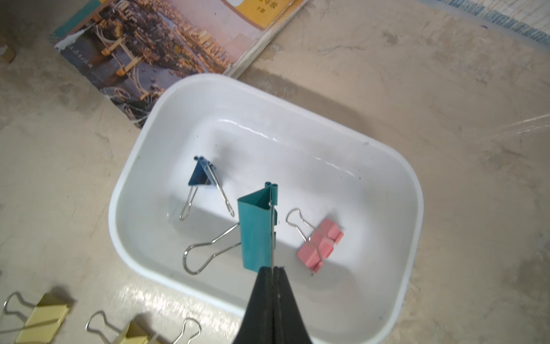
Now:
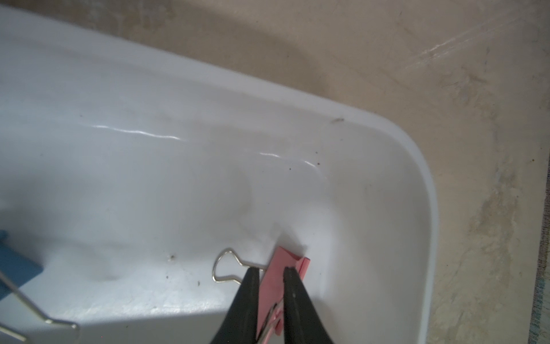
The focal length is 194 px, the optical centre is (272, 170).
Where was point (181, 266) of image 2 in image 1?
hidden
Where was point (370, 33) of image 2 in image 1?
[407, 109]
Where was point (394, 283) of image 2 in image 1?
[396, 250]
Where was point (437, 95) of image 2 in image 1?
[464, 156]
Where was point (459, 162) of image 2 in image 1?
[489, 214]
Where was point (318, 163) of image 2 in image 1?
[359, 178]
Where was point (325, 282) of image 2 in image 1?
[353, 258]
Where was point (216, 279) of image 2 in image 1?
[288, 223]
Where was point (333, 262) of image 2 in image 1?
[361, 246]
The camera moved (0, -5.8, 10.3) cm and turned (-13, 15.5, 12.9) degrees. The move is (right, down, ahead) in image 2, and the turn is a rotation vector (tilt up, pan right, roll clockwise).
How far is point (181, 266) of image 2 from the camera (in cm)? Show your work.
In image 1: hidden, so can't triangulate
Depth by eye ≈ 11.6 cm
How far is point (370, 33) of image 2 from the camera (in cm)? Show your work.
In image 1: (407, 109)
Lens distortion: small, but non-square pixels can throw off triangulation
Depth by eye ≈ 15.8 cm
